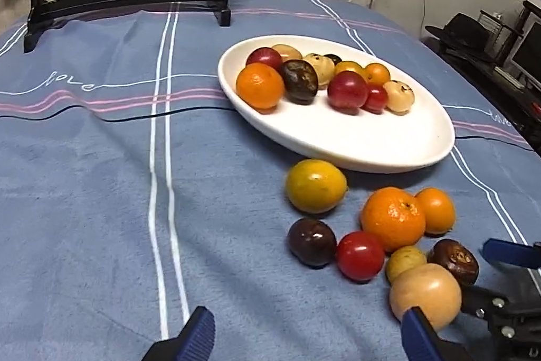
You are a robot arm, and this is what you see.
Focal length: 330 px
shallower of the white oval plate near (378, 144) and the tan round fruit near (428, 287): The tan round fruit
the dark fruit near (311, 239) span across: 3.2 cm
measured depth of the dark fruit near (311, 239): 19.2 cm
